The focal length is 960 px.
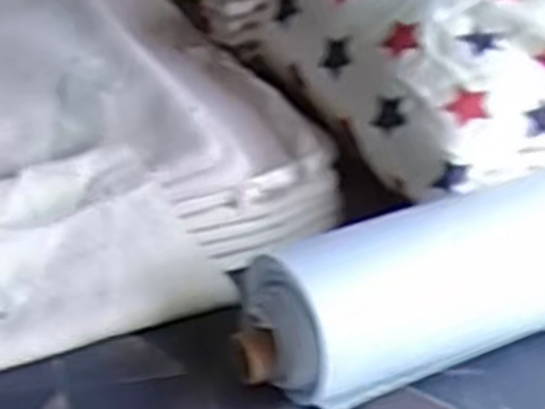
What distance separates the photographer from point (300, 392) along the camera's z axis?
0.806 meters

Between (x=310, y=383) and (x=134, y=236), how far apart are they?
23.2cm

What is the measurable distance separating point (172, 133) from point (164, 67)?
14.6cm

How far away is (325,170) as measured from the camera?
3.336 ft

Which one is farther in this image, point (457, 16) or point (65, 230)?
point (457, 16)

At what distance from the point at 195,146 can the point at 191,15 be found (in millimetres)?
277

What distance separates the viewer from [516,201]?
956 mm

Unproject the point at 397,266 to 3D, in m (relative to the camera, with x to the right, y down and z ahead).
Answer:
(0.107, 0.056, 0.881)

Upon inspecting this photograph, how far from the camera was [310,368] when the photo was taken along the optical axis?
2.632ft

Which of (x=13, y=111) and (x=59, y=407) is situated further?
(x=13, y=111)

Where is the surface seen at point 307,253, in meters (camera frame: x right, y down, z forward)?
(0.029, 0.043, 0.856)

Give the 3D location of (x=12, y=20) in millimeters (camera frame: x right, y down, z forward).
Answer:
(-312, -222, 1148)

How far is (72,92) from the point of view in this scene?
1.061 metres

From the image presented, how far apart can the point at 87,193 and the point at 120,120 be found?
0.134 m

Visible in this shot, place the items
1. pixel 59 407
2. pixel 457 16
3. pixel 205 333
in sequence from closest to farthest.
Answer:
pixel 59 407
pixel 205 333
pixel 457 16

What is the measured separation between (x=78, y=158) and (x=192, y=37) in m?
0.304

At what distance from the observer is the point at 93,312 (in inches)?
33.57

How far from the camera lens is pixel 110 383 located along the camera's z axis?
81.0cm

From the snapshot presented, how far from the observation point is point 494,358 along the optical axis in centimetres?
88.1

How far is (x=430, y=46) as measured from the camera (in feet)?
3.214

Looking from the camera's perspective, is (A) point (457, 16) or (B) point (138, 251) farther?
(A) point (457, 16)

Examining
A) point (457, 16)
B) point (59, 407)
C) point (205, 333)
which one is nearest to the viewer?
point (59, 407)

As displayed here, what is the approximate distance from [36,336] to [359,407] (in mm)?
282
